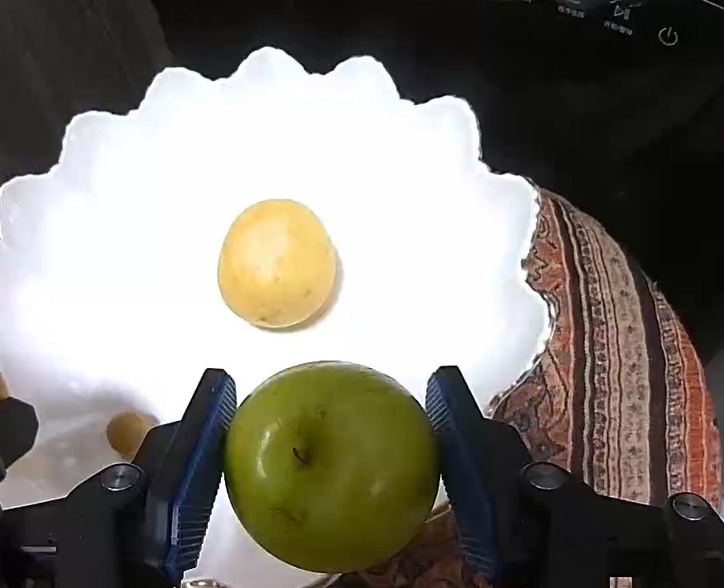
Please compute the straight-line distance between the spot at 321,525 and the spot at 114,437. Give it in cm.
About 16.9cm.
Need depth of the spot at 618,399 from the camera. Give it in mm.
About 225mm.
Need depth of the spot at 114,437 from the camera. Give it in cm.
About 21.3cm.
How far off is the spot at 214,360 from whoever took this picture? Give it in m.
About 0.248m.
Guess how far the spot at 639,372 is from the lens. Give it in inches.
About 9.1in.
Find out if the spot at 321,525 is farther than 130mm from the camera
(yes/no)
No.
